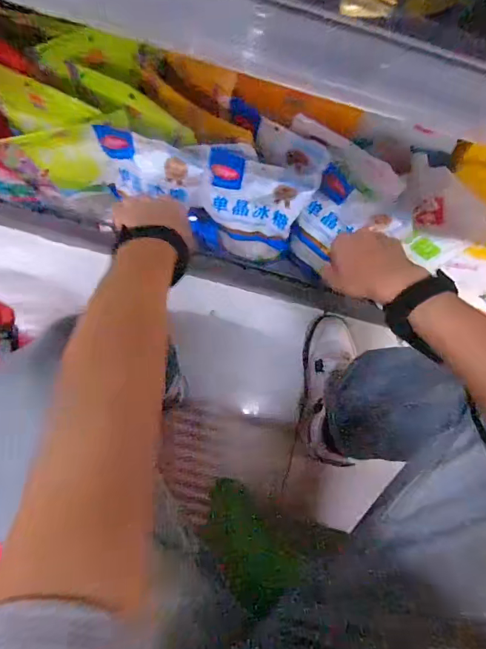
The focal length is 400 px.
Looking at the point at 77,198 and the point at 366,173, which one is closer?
the point at 366,173

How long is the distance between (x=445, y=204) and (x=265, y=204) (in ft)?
0.77

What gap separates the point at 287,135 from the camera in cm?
46.7

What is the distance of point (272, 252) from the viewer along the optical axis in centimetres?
59.0

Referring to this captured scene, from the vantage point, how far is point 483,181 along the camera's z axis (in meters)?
0.48

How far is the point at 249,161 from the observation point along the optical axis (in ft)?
1.48

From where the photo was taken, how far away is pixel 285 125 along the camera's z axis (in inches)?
18.18

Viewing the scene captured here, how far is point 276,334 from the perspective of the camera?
87.8 cm

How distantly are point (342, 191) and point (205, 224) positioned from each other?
0.662 ft

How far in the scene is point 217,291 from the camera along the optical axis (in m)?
0.87

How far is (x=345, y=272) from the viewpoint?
45.7 cm

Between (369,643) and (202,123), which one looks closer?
(369,643)

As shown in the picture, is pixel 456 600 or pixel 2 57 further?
pixel 2 57

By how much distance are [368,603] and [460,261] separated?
1.455 feet

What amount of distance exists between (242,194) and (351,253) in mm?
152

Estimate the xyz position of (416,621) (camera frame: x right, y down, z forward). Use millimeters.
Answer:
(146, 250, 339)

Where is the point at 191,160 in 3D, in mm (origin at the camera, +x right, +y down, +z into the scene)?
(-58, -185, 454)

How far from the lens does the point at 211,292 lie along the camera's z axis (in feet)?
2.85

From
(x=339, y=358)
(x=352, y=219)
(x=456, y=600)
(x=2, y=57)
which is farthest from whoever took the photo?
(x=339, y=358)

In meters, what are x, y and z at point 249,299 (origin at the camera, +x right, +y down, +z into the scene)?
(0.015, -0.055, 0.871)

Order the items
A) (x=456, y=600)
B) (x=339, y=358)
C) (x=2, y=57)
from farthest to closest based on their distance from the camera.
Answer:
1. (x=339, y=358)
2. (x=2, y=57)
3. (x=456, y=600)

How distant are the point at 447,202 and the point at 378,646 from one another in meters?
0.49

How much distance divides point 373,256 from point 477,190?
0.18 m
